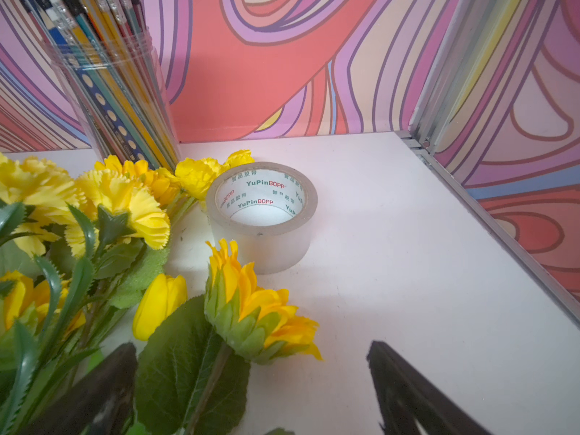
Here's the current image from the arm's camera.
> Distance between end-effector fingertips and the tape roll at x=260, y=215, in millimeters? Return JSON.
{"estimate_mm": 174}
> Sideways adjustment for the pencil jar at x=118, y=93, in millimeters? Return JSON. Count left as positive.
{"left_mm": 115}
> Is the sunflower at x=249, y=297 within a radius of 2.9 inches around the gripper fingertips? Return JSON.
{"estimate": true}
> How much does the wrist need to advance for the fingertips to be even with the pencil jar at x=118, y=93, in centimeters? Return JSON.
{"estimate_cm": 16.1}
